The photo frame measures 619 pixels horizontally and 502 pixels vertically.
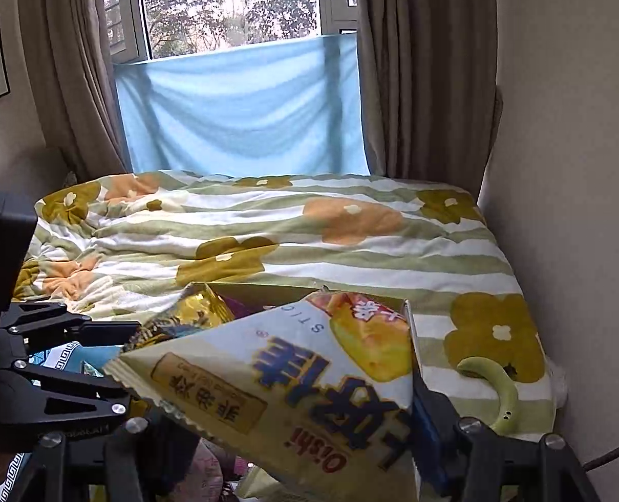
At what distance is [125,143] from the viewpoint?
1.412 meters

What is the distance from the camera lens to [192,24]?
1.117 metres

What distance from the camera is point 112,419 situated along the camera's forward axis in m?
0.103

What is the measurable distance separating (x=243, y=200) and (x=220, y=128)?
0.566 meters

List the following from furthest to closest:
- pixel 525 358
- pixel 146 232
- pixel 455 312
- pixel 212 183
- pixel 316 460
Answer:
pixel 212 183
pixel 146 232
pixel 455 312
pixel 525 358
pixel 316 460

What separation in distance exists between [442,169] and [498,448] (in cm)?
140.4

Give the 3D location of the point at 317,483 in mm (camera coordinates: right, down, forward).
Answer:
(3, 67, 73)

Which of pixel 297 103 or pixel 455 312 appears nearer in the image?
pixel 455 312

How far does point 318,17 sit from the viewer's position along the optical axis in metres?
1.091

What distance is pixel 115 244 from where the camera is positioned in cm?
98.1

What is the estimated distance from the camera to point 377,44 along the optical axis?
0.960 m

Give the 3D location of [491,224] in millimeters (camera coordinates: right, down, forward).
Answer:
(742, -126, 1129)

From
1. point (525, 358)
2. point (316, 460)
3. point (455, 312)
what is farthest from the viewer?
point (455, 312)

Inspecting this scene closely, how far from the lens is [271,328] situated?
0.101 meters

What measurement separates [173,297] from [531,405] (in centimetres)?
87.4

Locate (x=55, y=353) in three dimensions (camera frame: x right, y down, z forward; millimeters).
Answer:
(-468, 174, 413)

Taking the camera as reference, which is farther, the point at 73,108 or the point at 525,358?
the point at 73,108

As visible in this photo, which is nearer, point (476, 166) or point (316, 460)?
point (316, 460)

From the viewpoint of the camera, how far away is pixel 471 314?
64.9 cm

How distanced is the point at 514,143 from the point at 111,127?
1.763 m

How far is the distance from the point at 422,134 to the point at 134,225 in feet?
3.877

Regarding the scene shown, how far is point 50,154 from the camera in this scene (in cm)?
119.9
